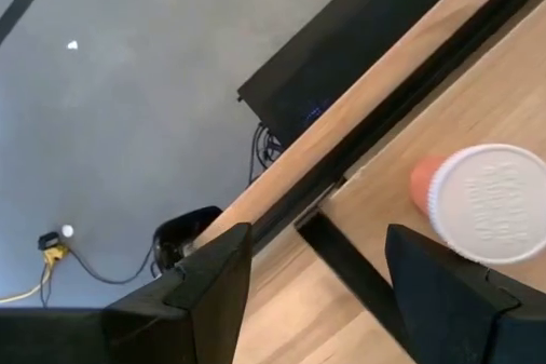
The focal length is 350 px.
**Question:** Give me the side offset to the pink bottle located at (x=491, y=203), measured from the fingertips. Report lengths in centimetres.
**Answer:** 3 to the right

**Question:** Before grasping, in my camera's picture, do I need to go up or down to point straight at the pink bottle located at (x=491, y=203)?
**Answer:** up

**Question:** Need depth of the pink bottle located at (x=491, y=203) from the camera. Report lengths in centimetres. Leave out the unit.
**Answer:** 8

